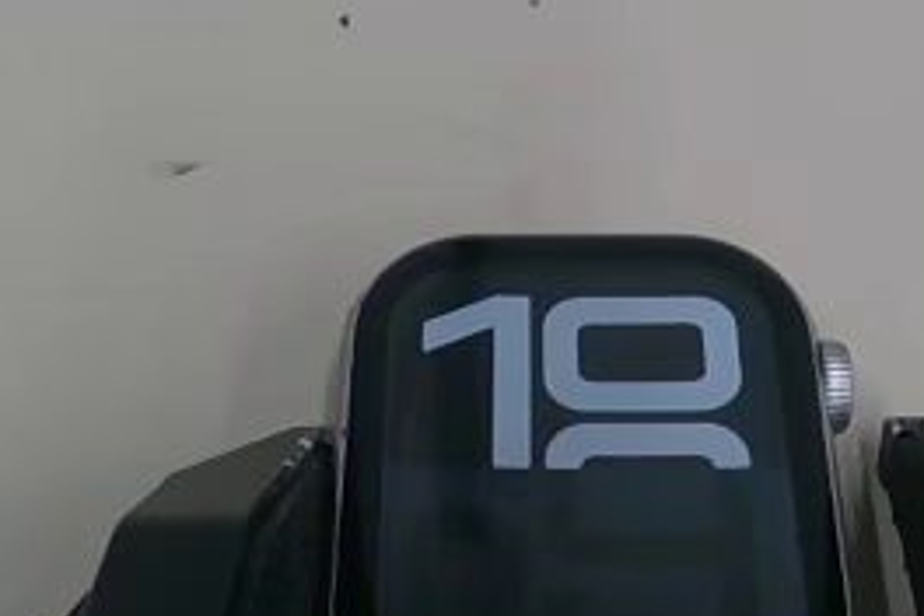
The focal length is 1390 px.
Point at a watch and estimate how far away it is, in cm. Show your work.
Position in the image: (586, 484)
Edges: (337, 505), (838, 505)
Apparent span = 838 − 337 = 501 px
Actual span ≈ 3.3 cm
Depth = focal length × actual span ÷ apparent span = 1390 × 3.3 ÷ 501 = 9.2 cm
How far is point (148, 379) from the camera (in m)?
0.112
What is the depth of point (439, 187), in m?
0.123
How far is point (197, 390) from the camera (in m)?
0.112
